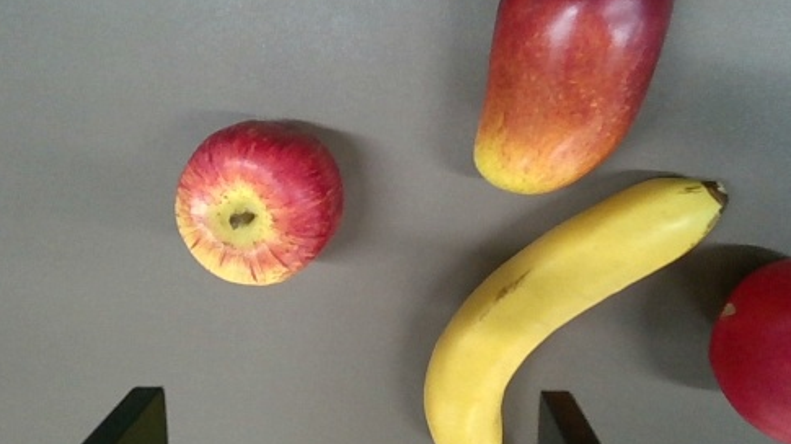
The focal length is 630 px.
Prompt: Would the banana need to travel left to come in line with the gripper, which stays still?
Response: Yes

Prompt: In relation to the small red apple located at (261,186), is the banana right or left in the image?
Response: right

